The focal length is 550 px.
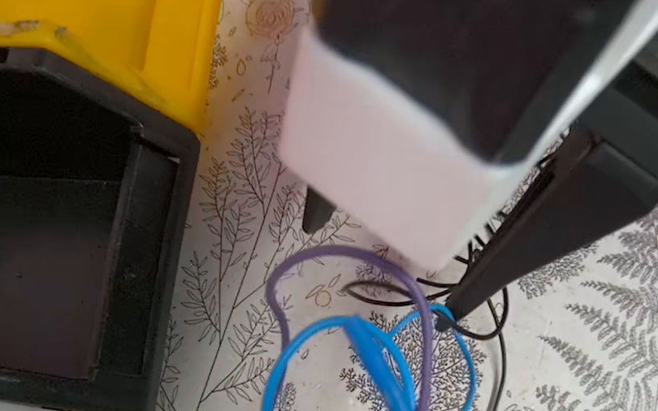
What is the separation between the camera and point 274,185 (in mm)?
280

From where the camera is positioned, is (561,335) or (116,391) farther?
(561,335)

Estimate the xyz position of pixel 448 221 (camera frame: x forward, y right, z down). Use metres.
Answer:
(0.076, 0.017, 0.003)

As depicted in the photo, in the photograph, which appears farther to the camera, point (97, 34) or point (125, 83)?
point (97, 34)

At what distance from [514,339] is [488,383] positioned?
0.074ft

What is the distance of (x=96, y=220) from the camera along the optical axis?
0.28m

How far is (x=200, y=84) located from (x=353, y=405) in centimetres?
15.4

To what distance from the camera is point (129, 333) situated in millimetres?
217

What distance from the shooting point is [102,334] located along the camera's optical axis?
0.691 feet

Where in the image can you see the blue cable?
(392, 398)

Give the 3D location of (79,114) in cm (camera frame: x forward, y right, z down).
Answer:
(24.3, -10.2, -3.2)

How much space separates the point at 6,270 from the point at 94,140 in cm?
8.0

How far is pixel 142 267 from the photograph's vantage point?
0.752 ft

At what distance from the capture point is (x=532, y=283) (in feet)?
0.79

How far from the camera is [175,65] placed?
0.871 ft

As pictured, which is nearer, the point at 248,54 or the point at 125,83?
the point at 125,83

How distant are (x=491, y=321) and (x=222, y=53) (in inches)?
7.65

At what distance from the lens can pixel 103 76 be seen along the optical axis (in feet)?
0.78
